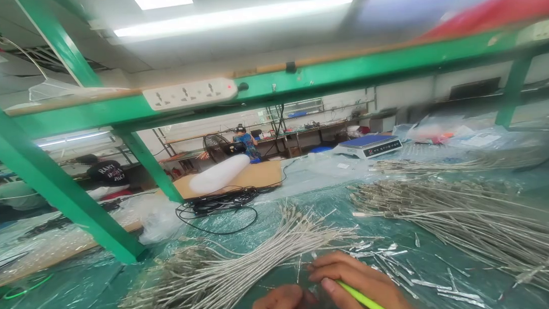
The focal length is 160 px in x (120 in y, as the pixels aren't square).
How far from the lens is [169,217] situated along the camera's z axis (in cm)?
56.2

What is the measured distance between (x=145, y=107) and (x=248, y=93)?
0.22 meters

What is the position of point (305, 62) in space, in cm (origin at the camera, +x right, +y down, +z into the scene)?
(6.7, -26.2, 36.7)

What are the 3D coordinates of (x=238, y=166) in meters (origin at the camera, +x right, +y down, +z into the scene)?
(-0.249, 0.115, 1.064)

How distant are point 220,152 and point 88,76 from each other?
0.93m

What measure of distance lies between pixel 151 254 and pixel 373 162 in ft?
3.46

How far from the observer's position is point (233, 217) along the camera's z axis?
1.841 ft

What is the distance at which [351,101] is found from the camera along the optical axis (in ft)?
12.52

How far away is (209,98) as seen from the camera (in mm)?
332

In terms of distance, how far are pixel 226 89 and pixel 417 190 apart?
627mm

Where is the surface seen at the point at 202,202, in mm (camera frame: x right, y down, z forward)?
(-333, 297, 695)

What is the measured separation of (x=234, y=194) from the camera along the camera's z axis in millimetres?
722

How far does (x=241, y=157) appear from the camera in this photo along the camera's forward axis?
1.19 meters

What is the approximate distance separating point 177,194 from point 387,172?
982 mm

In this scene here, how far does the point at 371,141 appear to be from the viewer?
1002 millimetres

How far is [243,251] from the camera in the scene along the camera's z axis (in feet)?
1.27

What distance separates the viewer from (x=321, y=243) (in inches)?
14.11
